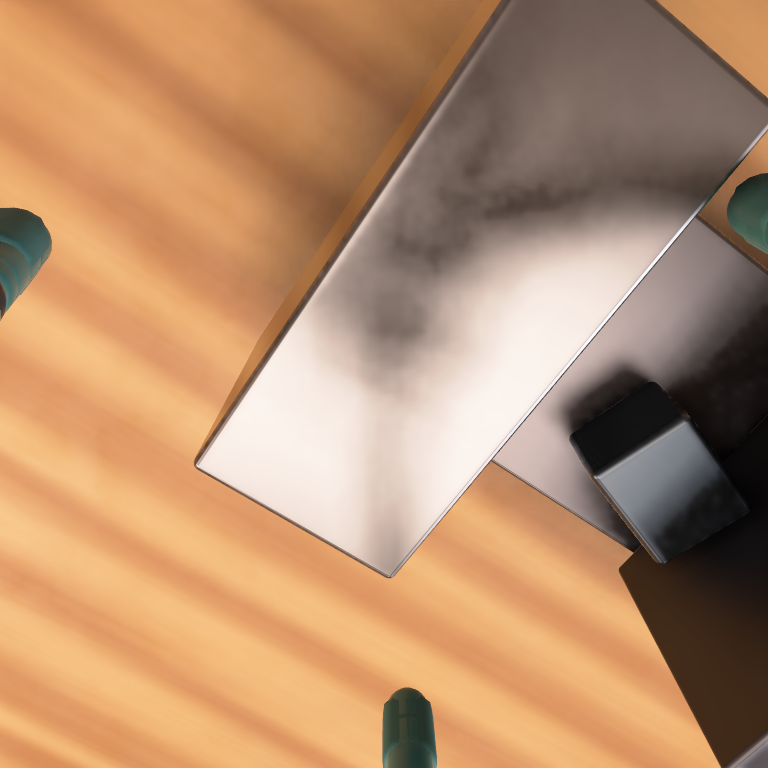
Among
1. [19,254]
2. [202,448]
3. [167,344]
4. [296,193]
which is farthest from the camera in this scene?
[167,344]

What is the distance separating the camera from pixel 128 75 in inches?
10.09

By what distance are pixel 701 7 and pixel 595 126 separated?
153 millimetres

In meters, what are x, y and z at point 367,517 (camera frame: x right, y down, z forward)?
(-0.004, 0.033, 0.174)

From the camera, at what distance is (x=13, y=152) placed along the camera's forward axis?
10.46 inches

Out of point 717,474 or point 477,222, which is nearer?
point 477,222

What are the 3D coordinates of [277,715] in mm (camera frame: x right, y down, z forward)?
(-56, 175, 369)

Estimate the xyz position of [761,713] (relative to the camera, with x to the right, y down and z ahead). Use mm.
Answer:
(112, 98, 207)

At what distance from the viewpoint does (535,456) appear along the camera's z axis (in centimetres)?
28.1

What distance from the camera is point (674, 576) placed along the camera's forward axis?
26.8 centimetres

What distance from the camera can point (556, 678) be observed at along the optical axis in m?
0.361

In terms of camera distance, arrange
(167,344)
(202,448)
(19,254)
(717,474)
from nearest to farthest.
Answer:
(19,254) < (202,448) < (717,474) < (167,344)

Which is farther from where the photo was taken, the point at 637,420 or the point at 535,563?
the point at 535,563

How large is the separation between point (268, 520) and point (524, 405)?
193 millimetres

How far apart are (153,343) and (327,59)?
133 millimetres

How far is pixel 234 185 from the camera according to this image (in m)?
0.271

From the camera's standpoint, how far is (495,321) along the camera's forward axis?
156 mm

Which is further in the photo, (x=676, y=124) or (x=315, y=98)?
(x=315, y=98)

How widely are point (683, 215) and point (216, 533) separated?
25.3 centimetres

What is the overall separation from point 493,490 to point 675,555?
0.284 ft

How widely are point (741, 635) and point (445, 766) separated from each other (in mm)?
218

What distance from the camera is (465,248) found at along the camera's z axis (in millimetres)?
150

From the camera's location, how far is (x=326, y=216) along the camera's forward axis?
0.275m
